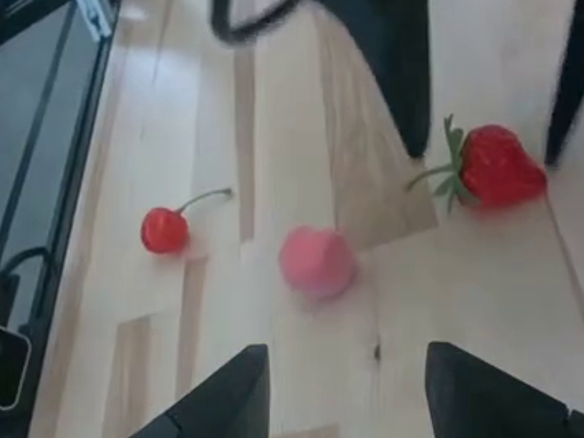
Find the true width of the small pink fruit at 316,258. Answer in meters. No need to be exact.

approximately 0.03 m

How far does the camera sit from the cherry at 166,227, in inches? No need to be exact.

approximately 11 in

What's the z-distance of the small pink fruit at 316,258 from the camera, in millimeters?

approximately 217 mm

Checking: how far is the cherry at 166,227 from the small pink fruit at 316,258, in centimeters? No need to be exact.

approximately 10 cm

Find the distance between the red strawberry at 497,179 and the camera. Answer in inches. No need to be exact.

approximately 8 in

